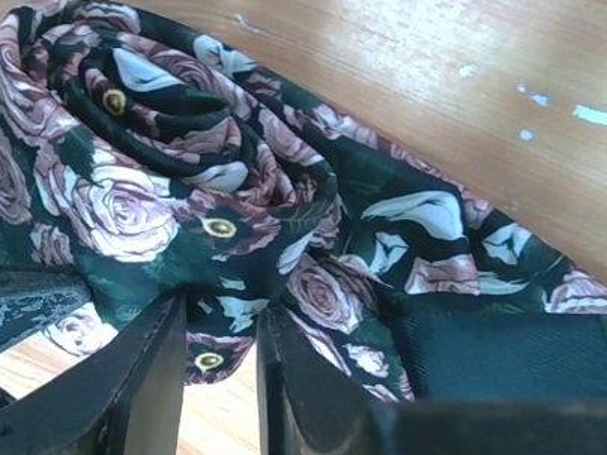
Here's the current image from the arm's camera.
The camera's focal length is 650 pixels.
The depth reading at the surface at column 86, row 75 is 13.4cm.
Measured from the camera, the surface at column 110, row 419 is 7.7cm away.
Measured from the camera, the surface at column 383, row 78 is 14.5cm away.
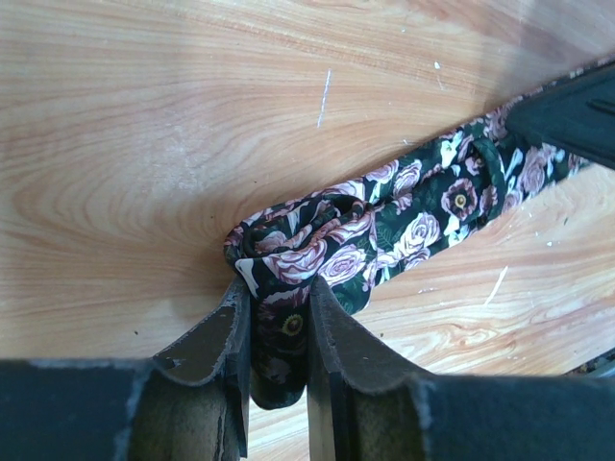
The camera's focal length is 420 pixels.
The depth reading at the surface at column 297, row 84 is 16.0cm.
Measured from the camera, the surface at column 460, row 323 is 27.5cm away.
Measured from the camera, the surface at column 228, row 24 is 13.9cm away.
